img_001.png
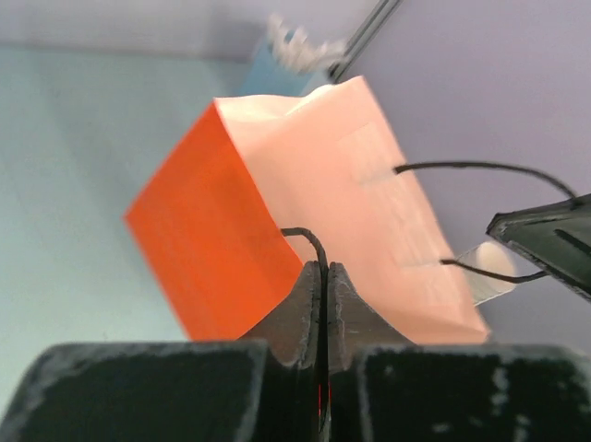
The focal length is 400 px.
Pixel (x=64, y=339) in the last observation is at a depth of 0.495 m.
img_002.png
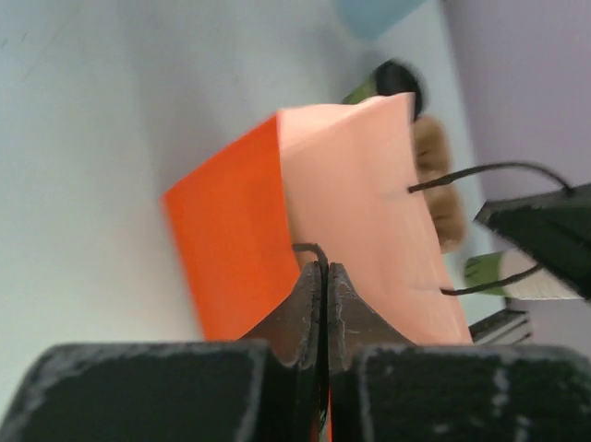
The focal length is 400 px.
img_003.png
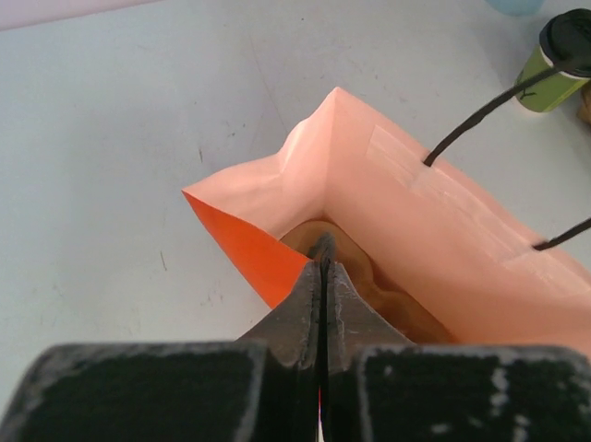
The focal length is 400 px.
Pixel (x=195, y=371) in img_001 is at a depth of 0.033 m.
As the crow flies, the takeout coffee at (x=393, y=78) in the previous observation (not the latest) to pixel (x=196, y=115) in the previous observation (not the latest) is 0.256 m.
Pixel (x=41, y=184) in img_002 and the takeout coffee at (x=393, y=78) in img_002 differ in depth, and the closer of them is pixel (x=41, y=184) in img_002.
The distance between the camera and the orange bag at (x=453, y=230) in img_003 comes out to 0.245 m.
